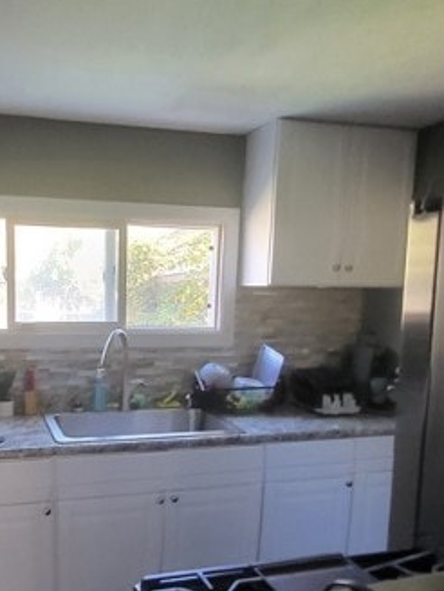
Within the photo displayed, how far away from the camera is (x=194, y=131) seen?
290cm

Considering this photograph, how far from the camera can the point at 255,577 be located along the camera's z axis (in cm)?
101

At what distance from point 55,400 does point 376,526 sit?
163cm

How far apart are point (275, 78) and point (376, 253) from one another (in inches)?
42.3

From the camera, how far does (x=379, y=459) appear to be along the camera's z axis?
8.68ft

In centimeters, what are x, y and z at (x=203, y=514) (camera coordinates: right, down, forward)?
(-9, 93, 228)

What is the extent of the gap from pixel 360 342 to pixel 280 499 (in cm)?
108

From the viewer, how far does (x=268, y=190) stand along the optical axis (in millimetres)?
2801

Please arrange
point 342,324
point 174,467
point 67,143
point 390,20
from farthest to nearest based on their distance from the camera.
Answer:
1. point 342,324
2. point 67,143
3. point 174,467
4. point 390,20

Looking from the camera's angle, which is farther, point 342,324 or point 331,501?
point 342,324

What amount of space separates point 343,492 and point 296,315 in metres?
0.98

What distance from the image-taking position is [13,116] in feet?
8.32

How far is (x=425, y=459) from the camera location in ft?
3.27

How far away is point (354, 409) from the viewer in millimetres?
2823

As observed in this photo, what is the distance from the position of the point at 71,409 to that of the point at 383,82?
6.14ft

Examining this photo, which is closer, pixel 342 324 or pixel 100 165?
pixel 100 165

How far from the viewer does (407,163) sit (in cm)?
306

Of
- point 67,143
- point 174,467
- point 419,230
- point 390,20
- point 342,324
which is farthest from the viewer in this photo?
point 342,324

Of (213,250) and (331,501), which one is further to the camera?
(213,250)

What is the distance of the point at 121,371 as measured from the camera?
270 centimetres

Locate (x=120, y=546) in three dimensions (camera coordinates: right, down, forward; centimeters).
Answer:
(-42, 104, 214)

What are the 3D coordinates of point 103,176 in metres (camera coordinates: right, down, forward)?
(-0.59, -0.55, 2.71)

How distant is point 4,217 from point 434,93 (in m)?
1.85
